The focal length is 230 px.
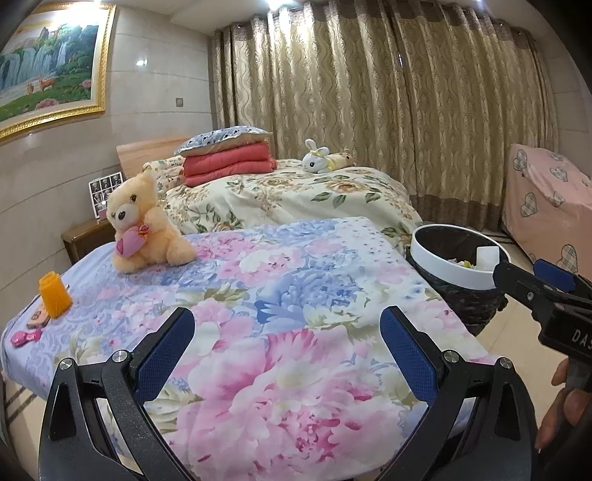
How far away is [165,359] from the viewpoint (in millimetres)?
76

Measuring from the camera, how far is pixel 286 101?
1783 mm

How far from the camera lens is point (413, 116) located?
1430 mm

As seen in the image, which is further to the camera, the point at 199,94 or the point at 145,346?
the point at 199,94

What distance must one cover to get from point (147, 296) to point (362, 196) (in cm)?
75.3

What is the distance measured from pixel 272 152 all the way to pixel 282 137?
18.1cm

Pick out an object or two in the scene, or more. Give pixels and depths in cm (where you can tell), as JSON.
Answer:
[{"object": "folded red blanket", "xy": [226, 161], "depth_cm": 127.0}, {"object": "toy rabbit", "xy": [317, 161], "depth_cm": 118.7}, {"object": "teddy bear", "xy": [143, 222], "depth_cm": 37.3}, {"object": "floral bedspread", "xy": [278, 296], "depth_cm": 30.8}, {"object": "orange ribbed cup", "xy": [54, 294]}, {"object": "black liner", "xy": [459, 255], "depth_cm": 38.0}]

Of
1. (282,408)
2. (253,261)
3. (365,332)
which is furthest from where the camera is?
(253,261)

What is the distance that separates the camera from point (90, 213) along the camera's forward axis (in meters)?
1.003

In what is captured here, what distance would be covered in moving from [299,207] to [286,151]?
4.192ft

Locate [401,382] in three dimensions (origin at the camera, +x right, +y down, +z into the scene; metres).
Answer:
(0.106, 0.126, 0.160)

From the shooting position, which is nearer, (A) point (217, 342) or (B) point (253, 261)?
(A) point (217, 342)

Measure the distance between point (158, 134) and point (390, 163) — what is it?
1946 millimetres

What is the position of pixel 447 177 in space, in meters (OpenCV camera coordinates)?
(1.366, -0.548, 1.508)

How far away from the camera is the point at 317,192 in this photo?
0.890 m

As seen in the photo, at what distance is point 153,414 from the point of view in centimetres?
14.0

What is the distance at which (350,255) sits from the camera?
395 mm

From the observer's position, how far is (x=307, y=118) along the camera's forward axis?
179.7 centimetres
